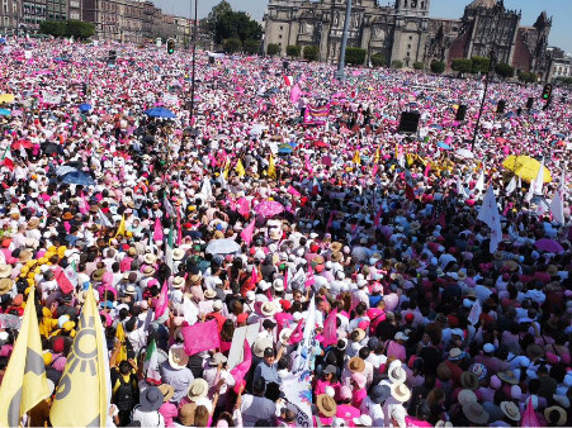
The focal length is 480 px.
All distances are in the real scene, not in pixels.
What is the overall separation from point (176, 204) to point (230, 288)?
3.92m

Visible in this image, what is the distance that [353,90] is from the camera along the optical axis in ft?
138

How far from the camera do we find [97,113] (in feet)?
72.4

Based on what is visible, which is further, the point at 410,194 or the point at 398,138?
the point at 398,138

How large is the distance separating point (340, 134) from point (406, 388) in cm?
1975

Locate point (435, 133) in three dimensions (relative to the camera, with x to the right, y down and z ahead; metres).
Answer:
(8.15, -4.40, 26.51)

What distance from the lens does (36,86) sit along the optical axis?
90.4 feet

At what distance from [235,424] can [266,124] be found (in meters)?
20.7

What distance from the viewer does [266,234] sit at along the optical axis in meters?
10.4

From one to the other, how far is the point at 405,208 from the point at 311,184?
2891mm

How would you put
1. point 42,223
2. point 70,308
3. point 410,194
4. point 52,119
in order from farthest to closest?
point 52,119 → point 410,194 → point 42,223 → point 70,308

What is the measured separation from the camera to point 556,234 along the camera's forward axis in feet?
39.9

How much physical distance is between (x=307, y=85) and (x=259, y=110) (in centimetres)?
1753

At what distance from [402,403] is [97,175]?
10716mm

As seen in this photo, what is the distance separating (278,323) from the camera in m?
6.65

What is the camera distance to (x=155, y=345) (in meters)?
5.65

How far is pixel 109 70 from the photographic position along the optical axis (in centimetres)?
3856

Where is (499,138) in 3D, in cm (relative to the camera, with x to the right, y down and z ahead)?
(1113, -395, 2553)

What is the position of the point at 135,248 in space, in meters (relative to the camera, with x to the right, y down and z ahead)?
(-2.66, 0.61, 8.34)

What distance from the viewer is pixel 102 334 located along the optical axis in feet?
13.8

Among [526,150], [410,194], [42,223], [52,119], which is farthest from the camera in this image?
[526,150]

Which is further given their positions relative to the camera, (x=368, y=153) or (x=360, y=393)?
(x=368, y=153)

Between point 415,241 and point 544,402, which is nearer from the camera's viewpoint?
point 544,402
